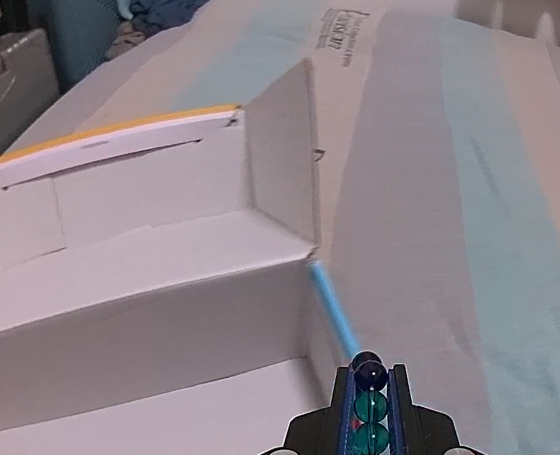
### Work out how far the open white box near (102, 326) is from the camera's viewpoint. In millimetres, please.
About 239 millimetres from the camera.

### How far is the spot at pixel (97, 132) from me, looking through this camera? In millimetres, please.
It's roughly 420 millimetres from the lens.

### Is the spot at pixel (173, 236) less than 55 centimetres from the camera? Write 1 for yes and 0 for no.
1

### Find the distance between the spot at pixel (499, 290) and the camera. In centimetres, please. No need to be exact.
Somewhere near 38 centimetres.

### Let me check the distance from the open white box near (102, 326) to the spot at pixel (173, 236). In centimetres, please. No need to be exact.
Roughly 14 centimetres.

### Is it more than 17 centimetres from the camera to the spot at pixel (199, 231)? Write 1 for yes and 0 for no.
1

